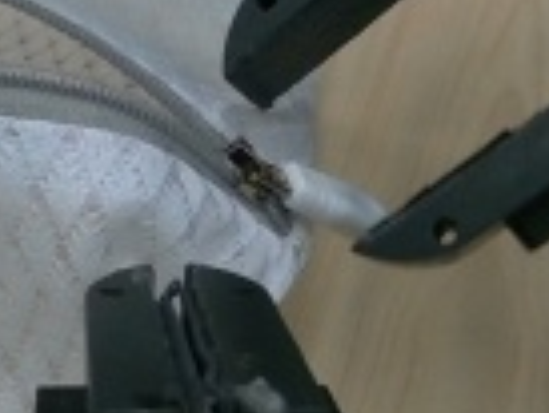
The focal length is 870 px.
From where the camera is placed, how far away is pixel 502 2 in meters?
0.284

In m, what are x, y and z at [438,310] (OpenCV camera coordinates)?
(0.034, 0.023, 0.197)

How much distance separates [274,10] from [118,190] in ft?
0.157

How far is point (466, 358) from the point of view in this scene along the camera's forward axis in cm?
19.2

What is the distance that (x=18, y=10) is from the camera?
8.19 inches

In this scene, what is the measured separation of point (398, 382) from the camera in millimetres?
181

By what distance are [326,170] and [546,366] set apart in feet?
0.211

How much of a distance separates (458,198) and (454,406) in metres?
0.063

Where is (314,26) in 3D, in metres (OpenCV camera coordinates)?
(0.006, -0.032, 0.162)

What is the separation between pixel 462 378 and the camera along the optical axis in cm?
18.8

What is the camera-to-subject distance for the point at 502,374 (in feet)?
0.629

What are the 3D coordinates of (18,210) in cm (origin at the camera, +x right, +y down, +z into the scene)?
(-5.1, 0.1, 16.8)

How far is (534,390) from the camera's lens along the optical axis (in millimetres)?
192

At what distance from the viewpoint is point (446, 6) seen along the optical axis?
0.274 metres

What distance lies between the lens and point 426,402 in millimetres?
181
